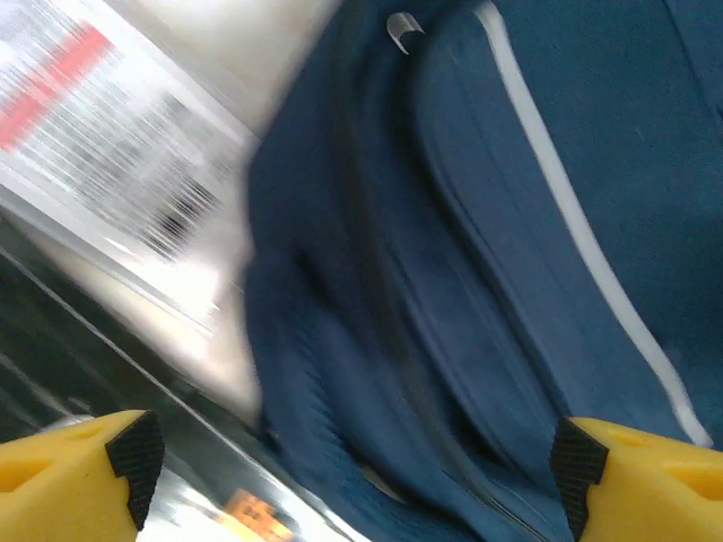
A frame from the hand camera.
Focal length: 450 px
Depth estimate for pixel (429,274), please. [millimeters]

174 millimeters

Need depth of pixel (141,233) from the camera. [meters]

0.180 meters

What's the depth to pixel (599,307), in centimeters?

19.8 centimeters

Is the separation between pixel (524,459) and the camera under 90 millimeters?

No

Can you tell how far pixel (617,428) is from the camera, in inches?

3.3 inches

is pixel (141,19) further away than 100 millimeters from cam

Yes

